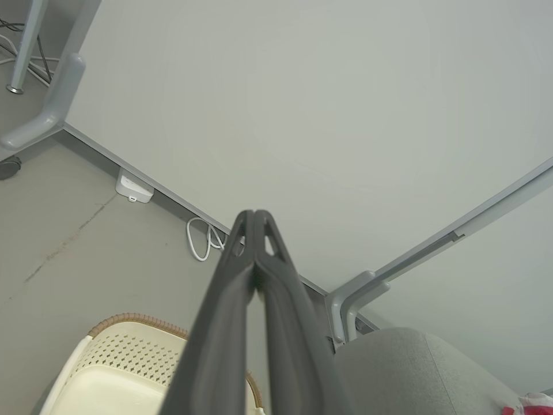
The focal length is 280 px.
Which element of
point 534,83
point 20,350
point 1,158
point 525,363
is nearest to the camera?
point 20,350

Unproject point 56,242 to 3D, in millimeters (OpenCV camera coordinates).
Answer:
(-441, 72, 536)

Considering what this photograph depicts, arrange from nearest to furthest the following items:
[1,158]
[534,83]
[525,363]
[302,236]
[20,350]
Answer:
[20,350] → [1,158] → [534,83] → [302,236] → [525,363]

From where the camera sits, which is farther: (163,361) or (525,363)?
(525,363)

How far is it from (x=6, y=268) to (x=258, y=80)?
588mm

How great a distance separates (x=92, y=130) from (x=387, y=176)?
28.88 inches

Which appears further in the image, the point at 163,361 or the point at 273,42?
the point at 273,42

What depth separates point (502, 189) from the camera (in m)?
0.724

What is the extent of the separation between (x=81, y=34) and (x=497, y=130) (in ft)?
3.032

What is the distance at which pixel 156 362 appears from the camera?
0.472 m

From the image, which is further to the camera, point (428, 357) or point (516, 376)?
point (516, 376)

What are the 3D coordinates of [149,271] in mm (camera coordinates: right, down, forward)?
(-295, 148, 642)

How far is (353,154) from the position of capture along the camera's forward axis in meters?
0.677

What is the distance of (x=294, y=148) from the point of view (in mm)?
669

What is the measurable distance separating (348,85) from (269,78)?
167mm

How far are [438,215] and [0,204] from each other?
1008 mm

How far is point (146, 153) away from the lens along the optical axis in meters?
0.681

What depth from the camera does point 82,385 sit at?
0.420 metres

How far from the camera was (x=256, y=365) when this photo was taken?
0.679 m

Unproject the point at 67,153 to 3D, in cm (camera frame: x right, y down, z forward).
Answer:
(-53.4, -13.8, 67.9)

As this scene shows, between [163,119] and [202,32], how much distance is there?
8.20 inches

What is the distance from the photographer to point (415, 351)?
59.0cm

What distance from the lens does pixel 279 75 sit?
1.896 ft
